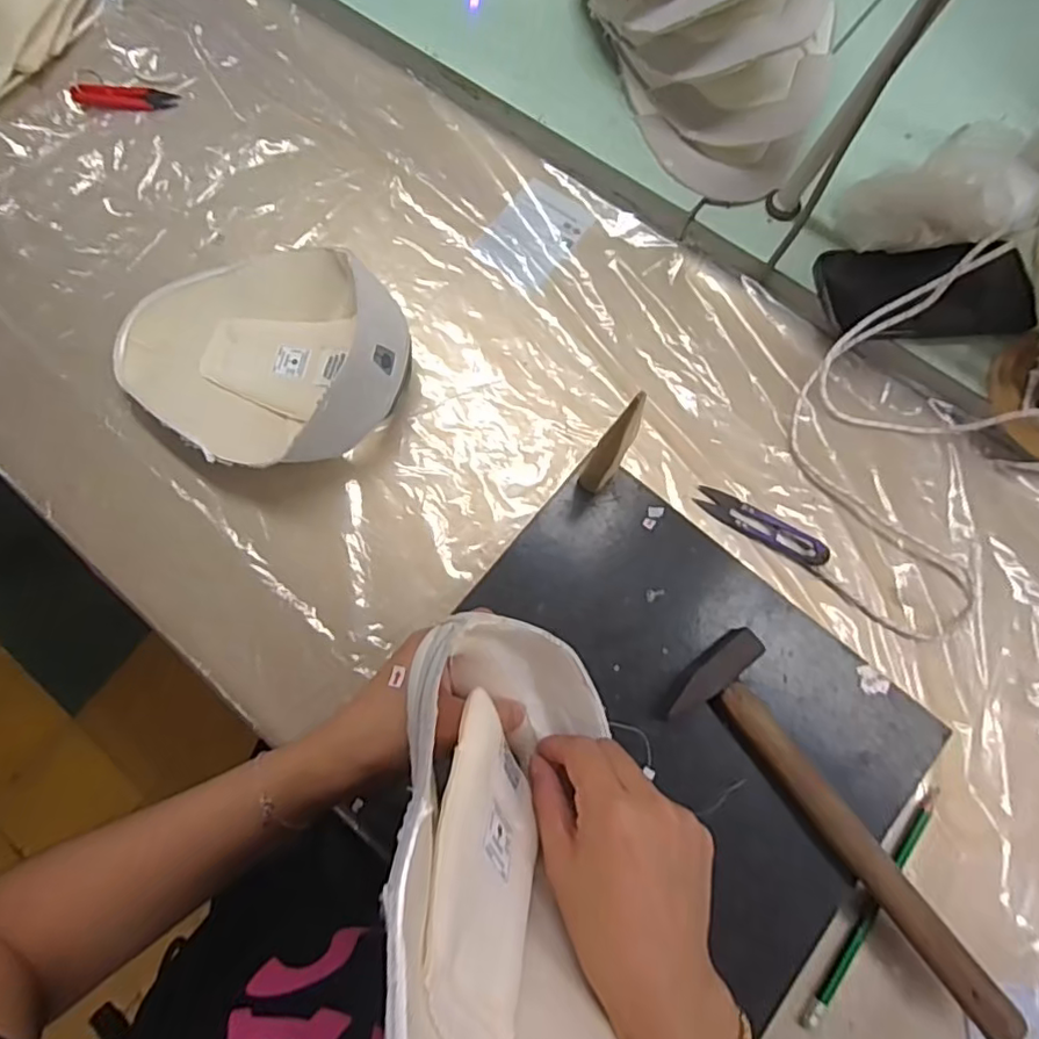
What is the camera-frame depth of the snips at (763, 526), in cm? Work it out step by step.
Edges: (697, 493), (828, 561)
Physical size parallel to the image plane: about 11.2 cm
Apparent size = sqrt((828 - 697)^2 + (561 - 493)^2) = 148 px
Focal length: about 660 px
Distance = focal length * physical size / apparent size = 660 * 11.2 / 148 = 49.9 cm
